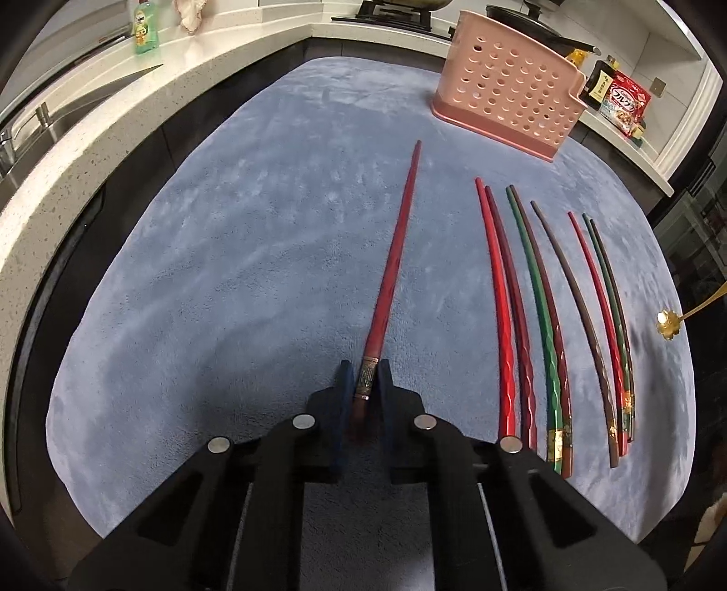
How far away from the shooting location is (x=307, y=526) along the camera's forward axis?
0.290ft

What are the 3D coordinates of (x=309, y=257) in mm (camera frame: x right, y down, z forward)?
(-30, -21, 151)

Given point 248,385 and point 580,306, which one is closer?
point 248,385

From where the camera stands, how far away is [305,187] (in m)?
0.178

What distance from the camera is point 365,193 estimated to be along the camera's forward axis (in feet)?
0.599

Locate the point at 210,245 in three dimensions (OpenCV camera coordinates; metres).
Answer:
(-0.092, -0.029, 0.146)

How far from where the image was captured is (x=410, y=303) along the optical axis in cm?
14.7

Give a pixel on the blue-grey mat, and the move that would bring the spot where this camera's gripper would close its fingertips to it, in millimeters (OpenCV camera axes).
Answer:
[236, 272], offset (-69, -47, 9)

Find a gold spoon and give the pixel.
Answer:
(670,320)

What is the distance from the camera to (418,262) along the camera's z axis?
161 mm

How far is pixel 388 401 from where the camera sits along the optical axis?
9.3 cm

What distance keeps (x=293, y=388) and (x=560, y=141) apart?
0.410m

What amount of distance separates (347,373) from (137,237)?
0.166 m

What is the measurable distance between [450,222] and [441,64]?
59.4 cm

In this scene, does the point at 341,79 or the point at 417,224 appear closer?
the point at 417,224

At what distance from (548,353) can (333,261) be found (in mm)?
142

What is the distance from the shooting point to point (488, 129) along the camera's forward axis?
0.891ft

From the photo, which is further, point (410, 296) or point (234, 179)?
point (234, 179)

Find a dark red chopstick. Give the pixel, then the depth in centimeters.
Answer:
(395, 263), 15.7 centimeters

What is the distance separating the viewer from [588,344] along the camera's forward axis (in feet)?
0.508
